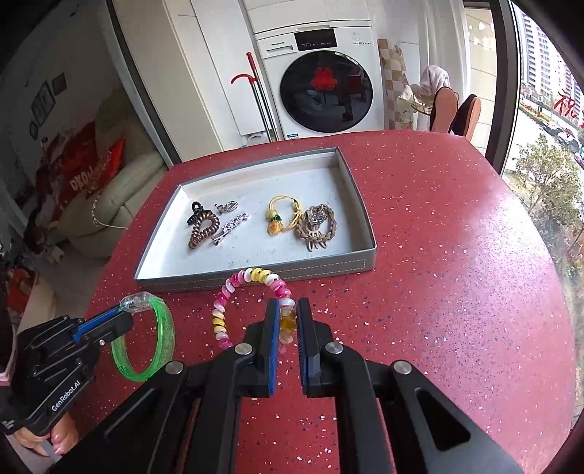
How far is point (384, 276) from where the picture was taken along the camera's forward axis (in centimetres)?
21.3

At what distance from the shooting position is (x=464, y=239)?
21.0cm

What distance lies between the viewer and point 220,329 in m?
0.144

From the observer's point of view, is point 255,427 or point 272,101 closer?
point 255,427

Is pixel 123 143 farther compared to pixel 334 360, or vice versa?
pixel 123 143

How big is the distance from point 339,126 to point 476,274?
117.4 centimetres

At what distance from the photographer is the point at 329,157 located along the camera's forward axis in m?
0.336

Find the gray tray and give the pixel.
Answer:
(255,243)

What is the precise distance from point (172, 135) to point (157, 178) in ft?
0.865

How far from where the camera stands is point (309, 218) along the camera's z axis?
26.7cm

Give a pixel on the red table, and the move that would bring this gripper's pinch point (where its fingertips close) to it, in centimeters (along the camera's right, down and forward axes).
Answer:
(456, 291), offset (17.3, 0.7, 4.9)

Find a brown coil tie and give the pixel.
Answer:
(202,227)

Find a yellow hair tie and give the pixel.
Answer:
(281,214)

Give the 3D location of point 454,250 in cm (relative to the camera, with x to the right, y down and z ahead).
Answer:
(19.5, 0.1, 20.6)

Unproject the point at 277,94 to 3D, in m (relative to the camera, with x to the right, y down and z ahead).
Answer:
(-0.044, -0.829, 0.999)

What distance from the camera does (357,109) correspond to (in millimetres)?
1002

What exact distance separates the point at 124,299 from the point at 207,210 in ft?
0.660

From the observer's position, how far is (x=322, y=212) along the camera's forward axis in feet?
0.887

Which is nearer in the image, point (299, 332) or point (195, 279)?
point (299, 332)

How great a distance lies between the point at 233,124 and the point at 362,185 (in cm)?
116.4

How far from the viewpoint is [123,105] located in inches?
38.13
